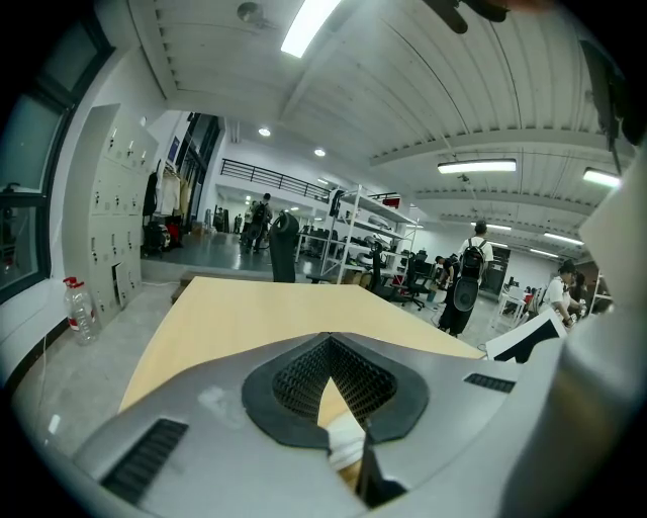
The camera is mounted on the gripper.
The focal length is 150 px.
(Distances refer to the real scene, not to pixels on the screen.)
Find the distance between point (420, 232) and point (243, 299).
approximately 6.56 meters
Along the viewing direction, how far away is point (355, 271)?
approximately 2.67 meters
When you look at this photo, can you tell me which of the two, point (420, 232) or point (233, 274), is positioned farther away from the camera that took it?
point (420, 232)
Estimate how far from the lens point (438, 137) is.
approximately 1.49 meters
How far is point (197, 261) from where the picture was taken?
approximately 2.06 meters
